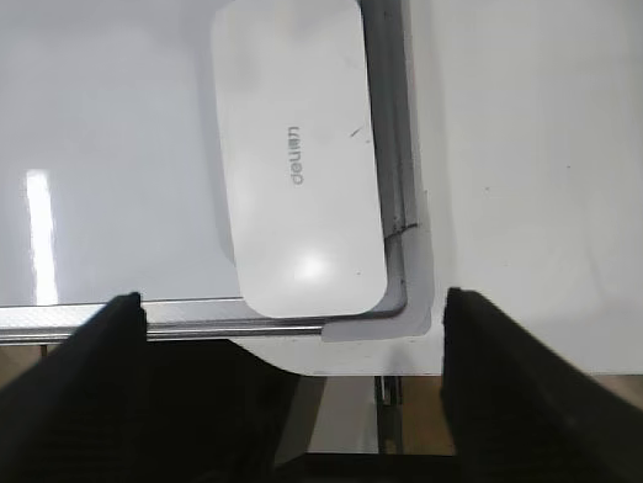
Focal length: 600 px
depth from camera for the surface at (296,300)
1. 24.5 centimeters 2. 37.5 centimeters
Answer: 1
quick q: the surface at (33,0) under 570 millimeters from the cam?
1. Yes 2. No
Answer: 1
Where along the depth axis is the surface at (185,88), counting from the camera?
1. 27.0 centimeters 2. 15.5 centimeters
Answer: 1
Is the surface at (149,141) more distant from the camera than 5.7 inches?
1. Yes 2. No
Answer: 1
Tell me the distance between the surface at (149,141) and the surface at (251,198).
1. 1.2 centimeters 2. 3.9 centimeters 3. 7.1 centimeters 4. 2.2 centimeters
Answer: 3
